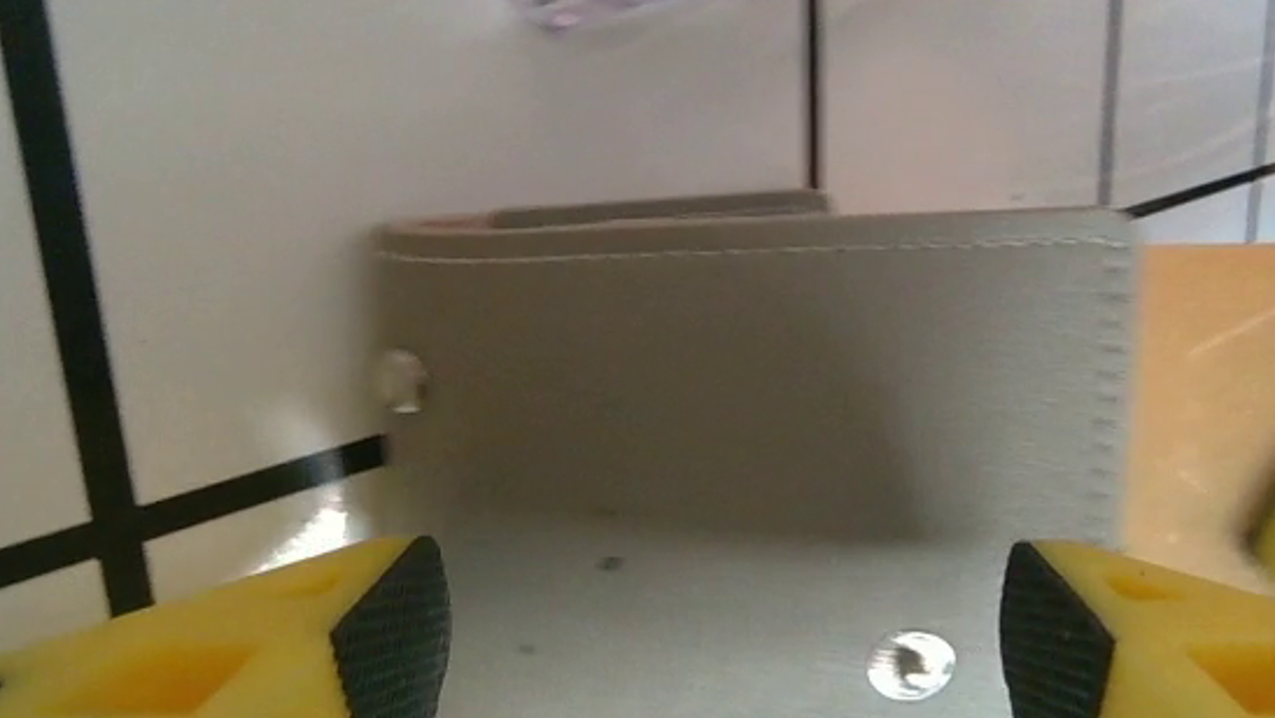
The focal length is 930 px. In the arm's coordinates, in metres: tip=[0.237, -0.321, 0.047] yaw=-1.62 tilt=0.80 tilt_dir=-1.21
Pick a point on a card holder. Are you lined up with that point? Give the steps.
Card holder: pixel (765, 360)
Where the gripper would land if it went straight down: (666, 548)
Gap right in the image ≈ 0.008 m
Gap up in the image ≈ 0.021 m
Image right, in the arm's axes = (cos(yaw), sin(yaw)) = (cos(-1.62), sin(-1.62)) = (-0.049, -0.999)
Image up, in the arm's axes = (-sin(yaw), cos(yaw)) = (0.999, -0.049)
Move = gap right × image right + gap up × image up = 0.008 × (-0.049, -0.999) + 0.021 × (0.999, -0.049) = (0.021, -0.009) m
Target = tip + move = (0.237, -0.321) + (0.021, -0.009) = (0.258, -0.330) m
Length of the move = √(0.021² + (-0.009)²) = 0.023 m
Lined up (within 0.02 m)? 0.023 ≥ 0.02, so no
